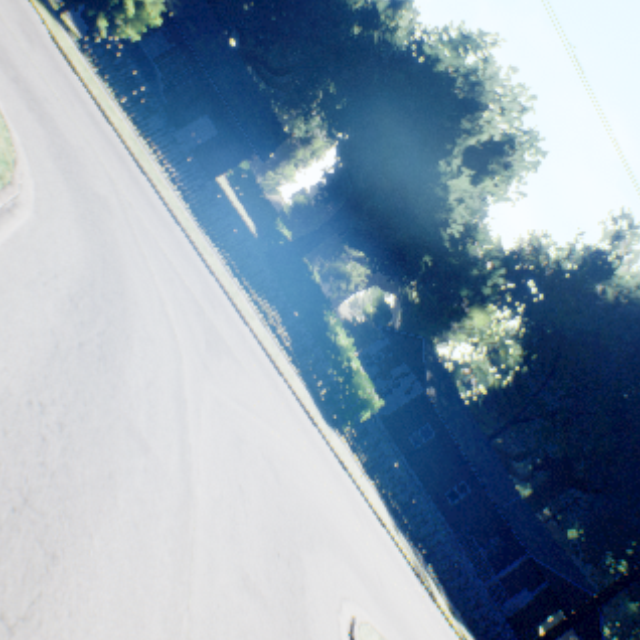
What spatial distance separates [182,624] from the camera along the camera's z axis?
698cm

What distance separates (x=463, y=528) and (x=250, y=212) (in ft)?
118

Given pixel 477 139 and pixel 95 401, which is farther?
pixel 477 139

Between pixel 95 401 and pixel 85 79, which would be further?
pixel 85 79

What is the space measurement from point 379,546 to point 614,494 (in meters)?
44.5

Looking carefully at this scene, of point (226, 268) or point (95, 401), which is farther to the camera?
point (226, 268)

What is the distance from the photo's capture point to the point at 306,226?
76.9 meters

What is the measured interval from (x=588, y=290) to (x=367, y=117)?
107 ft

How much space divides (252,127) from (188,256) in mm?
18361

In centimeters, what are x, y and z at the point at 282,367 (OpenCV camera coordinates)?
(-121, 140, 2274)

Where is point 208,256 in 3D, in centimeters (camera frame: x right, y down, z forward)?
(-360, -222, 2118)

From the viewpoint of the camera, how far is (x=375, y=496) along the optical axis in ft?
86.6

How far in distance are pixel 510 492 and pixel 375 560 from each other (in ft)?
110

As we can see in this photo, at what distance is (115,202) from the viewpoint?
546 inches

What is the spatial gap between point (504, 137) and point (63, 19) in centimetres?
3547

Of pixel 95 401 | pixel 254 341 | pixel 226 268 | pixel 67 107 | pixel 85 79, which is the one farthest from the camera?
pixel 226 268

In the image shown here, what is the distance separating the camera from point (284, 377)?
22109mm

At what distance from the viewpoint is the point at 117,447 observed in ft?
25.3

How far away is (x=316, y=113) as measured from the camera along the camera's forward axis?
60.4 meters

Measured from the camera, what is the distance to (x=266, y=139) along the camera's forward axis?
117ft

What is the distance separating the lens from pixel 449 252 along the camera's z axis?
1690 inches

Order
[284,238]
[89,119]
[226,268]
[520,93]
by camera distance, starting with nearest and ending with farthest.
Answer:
[89,119] → [226,268] → [520,93] → [284,238]

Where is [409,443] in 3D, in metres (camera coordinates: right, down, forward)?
(5.92, 7.55, 43.67)
